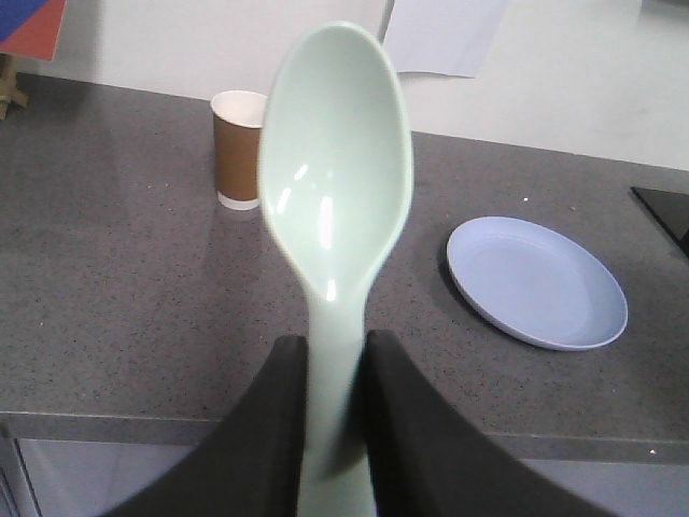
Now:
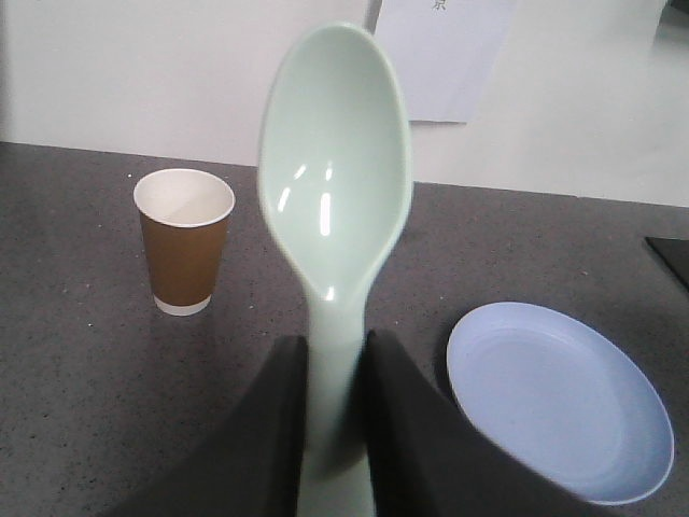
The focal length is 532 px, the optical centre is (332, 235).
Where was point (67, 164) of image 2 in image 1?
[144, 102]
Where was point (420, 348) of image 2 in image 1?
[426, 246]
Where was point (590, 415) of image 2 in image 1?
[562, 299]
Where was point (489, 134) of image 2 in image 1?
[495, 92]
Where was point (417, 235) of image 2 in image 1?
[429, 171]
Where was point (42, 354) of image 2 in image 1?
[137, 224]
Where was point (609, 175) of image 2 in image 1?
[603, 134]
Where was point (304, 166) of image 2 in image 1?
moved
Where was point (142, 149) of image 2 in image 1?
[203, 94]
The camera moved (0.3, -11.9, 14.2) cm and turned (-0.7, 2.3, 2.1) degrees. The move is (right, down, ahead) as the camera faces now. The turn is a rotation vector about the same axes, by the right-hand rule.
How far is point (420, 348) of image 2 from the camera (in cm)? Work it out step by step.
Match in image 1: (426, 246)
Lens distortion: small
Corrected for the turn = (426, 246) rotated by (0.7, -2.3, -2.1) degrees = (404, 236)
Parallax in y = 236 - 348 = -112 px
Pixels from centre = 236 - 235 = 1 px
Depth = (focal length · move down - pixels from centre · move ahead) / parallax = (532 · (-11.9) - 1 · 14.2) / (-112) = (-6330.8 - 14.2) / (-112) = -6345 / (-112) = 56.7 cm
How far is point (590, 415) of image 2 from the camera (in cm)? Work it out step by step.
Match in image 1: (562, 299)
Lens distortion: small
Corrected for the turn = (562, 299) rotated by (0.7, -2.3, -2.1) degrees = (539, 283)
Parallax in y = 283 - 415 = -132 px
Pixels from centre = 283 - 235 = 48 px
Depth = (focal length · move down - pixels from centre · move ahead) / parallax = (532 · (-11.9) - 48 · 14.2) / (-132) = (-6330.8 - 681.6) / (-132) = -7012.4 / (-132) = 53.1 cm
